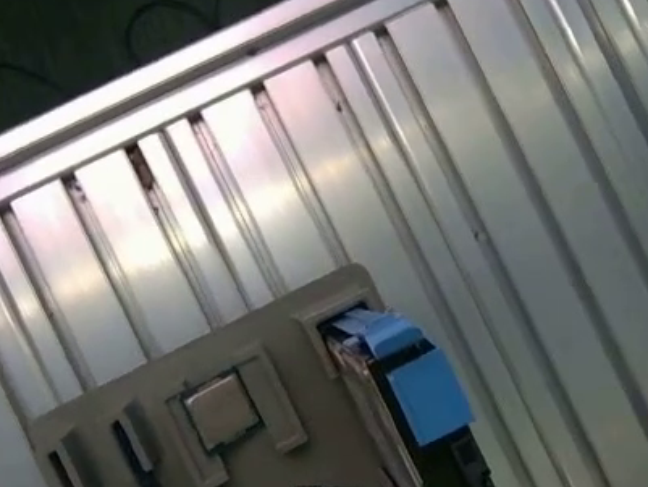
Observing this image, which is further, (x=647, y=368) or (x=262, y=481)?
(x=647, y=368)

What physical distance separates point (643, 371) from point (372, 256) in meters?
0.17

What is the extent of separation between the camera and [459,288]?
0.37 m

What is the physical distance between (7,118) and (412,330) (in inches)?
45.93

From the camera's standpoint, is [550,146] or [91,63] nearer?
[550,146]

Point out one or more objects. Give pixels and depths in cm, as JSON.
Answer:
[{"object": "processor chip", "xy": [218, 411], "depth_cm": 33.8}]

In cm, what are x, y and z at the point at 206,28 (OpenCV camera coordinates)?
(-22.1, -40.1, 119.9)

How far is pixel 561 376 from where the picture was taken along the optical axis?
375 mm

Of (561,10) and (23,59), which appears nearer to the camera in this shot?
(561,10)

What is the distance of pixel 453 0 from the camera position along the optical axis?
0.39 metres

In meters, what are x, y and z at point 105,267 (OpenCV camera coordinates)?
(-0.124, 0.014, 0.356)

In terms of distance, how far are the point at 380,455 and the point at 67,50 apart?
1.08 metres

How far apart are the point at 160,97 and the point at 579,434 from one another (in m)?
0.31

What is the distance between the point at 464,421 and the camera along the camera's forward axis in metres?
0.21

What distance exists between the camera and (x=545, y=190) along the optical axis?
0.38 meters

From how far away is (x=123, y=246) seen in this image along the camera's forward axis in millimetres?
356

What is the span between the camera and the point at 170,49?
46.91 inches

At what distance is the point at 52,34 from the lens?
1.17 metres
